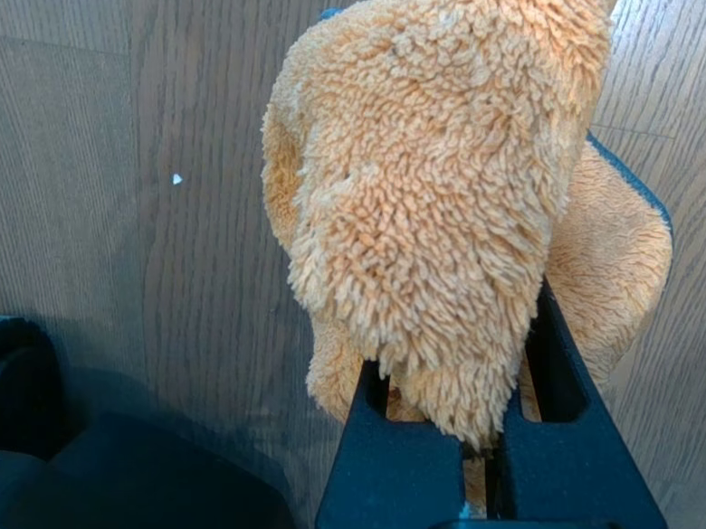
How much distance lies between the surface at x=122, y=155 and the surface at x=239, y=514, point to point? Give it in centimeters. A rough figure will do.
30 cm
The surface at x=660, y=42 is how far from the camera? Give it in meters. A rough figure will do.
0.35 m
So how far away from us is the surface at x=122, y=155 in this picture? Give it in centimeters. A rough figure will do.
44 cm
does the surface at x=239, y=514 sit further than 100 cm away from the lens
Nope
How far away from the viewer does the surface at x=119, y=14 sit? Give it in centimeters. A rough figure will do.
39 cm
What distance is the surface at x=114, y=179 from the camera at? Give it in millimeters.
447 mm
